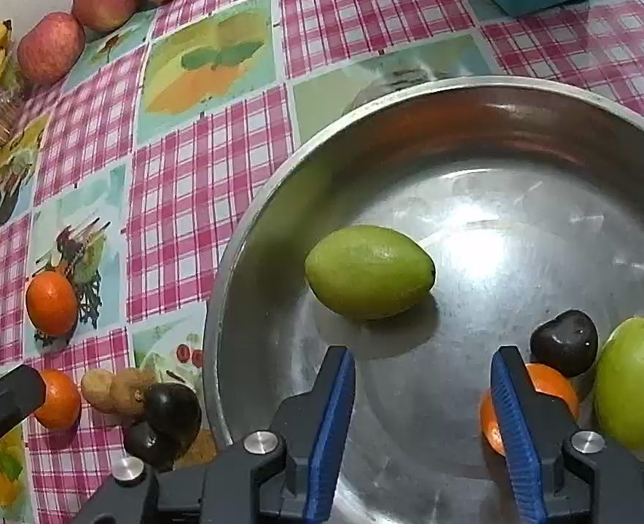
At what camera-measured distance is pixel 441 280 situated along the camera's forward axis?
192mm

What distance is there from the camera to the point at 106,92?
0.33 m

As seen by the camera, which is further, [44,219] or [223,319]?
[44,219]

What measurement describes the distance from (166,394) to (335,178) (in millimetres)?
128

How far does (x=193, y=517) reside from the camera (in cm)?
7.1

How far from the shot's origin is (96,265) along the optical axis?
0.27 m

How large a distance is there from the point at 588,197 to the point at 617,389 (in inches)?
3.69

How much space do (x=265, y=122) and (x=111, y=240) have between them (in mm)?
126

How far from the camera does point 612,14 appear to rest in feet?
0.67

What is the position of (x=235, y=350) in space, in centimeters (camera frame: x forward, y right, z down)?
(18.7, -3.8, 3.8)

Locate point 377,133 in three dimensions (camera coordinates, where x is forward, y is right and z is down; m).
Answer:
(0.199, 0.024, -0.059)

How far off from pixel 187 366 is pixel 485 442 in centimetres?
14.9

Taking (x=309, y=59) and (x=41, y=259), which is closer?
(x=309, y=59)

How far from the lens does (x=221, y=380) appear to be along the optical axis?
0.18m

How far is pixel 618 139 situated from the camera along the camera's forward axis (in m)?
0.16

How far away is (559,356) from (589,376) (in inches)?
1.01

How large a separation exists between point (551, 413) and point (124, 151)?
310mm

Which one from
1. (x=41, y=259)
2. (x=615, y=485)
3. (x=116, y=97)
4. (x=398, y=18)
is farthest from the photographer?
(x=116, y=97)

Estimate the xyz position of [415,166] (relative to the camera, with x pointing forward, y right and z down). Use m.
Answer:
(0.207, 0.044, -0.046)

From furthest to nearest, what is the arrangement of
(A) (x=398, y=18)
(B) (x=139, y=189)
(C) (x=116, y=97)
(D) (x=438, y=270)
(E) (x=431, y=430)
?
(C) (x=116, y=97) > (B) (x=139, y=189) > (A) (x=398, y=18) > (D) (x=438, y=270) > (E) (x=431, y=430)

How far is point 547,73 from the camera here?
0.676 ft

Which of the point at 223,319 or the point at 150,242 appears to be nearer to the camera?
the point at 223,319

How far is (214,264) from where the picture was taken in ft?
0.77
